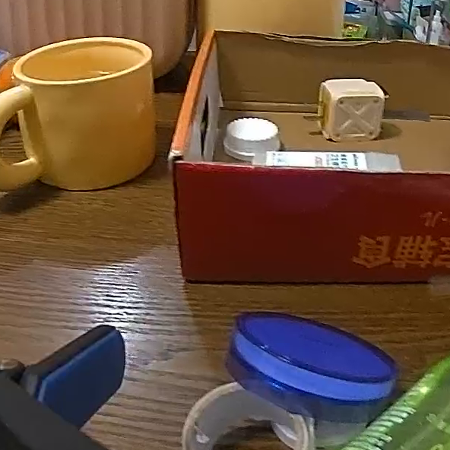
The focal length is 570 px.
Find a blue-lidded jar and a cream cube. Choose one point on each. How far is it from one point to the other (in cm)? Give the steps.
Blue-lidded jar: pixel (314, 368), depth ≈ 18.8 cm
Cream cube: pixel (352, 109), depth ≈ 42.1 cm
Difference in the image plane ≈ 12.5 cm
Depth difference = 42.1 - 18.8 = 23.3 cm
Total distance = sqrt(difference in the image plane^2 + depth difference^2) = sqrt(12.5^2 + 23.3^2) = 26.4 cm
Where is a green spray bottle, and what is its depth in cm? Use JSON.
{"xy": [409, 432], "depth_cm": 18.2}
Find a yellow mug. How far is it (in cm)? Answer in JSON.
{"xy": [82, 117], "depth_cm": 32.4}
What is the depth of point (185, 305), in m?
0.271
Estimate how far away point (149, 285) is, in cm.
28.1
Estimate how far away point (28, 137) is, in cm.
33.5
